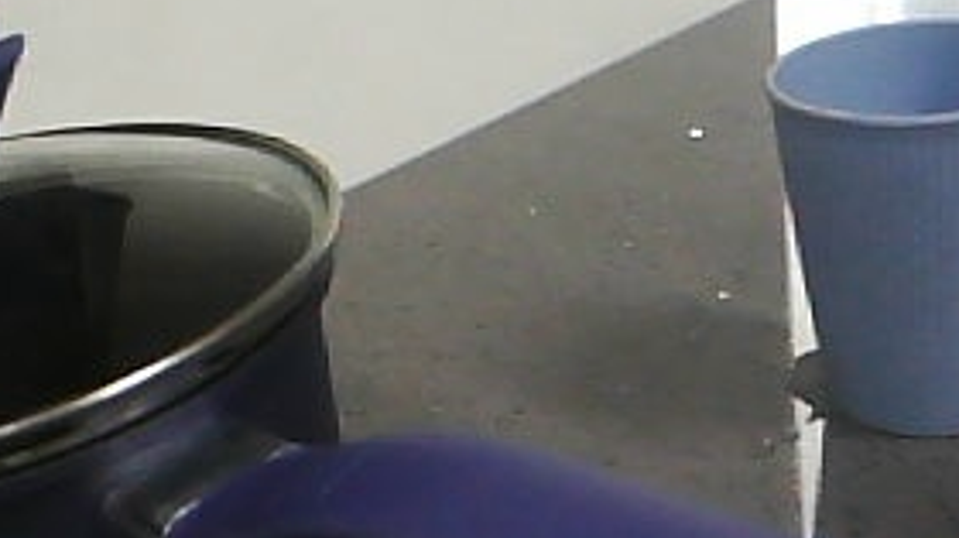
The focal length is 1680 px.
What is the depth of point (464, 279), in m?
0.66
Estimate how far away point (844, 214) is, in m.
0.48
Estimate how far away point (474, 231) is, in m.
0.70
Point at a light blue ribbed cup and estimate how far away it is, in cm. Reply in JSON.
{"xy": [923, 128], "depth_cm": 45.3}
